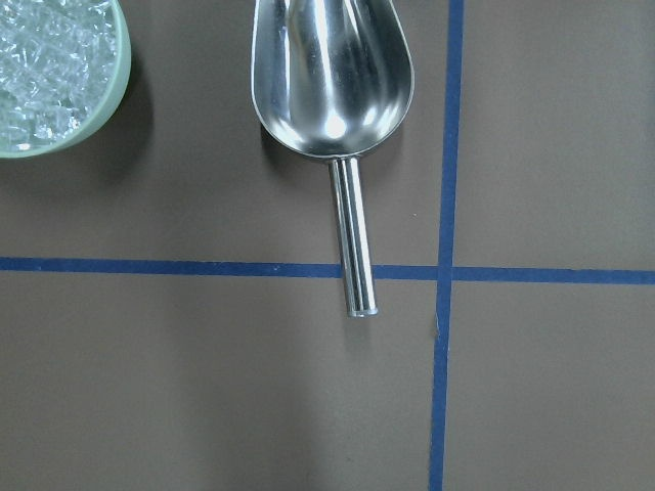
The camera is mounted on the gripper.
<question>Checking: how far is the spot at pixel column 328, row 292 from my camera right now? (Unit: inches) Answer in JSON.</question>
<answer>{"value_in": 13.1}</answer>
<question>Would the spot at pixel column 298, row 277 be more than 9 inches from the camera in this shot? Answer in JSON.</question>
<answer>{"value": true}</answer>
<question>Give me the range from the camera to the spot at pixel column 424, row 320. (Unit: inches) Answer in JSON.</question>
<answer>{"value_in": 13.1}</answer>
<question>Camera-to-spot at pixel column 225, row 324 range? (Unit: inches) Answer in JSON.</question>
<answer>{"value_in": 13.3}</answer>
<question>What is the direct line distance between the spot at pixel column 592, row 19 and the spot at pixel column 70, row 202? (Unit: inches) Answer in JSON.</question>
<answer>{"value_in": 14.8}</answer>
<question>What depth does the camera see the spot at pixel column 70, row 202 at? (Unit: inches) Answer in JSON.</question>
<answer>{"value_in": 13.1}</answer>
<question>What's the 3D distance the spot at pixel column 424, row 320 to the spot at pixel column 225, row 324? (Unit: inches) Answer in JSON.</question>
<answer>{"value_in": 5.5}</answer>
